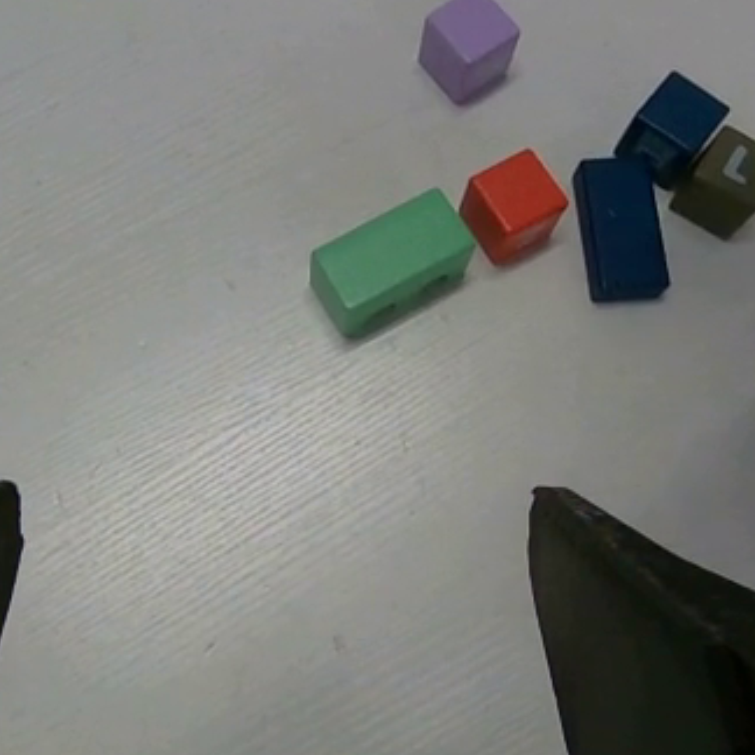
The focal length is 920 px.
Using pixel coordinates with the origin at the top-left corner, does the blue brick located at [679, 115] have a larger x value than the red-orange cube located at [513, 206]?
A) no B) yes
B) yes

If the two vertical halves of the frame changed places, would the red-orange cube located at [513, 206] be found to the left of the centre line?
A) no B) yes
B) yes

